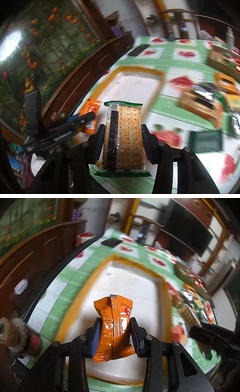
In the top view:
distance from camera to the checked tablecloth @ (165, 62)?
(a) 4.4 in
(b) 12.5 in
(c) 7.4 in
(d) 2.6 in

(b) 12.5 in

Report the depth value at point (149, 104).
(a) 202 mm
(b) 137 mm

(a) 202 mm

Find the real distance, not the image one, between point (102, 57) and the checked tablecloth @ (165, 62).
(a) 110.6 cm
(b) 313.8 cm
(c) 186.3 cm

(a) 110.6 cm

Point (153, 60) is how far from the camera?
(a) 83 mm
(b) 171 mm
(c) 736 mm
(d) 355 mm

(d) 355 mm

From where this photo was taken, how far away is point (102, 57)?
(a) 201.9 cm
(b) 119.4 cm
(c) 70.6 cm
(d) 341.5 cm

(b) 119.4 cm

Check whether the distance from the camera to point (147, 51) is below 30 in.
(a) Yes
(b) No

(a) Yes

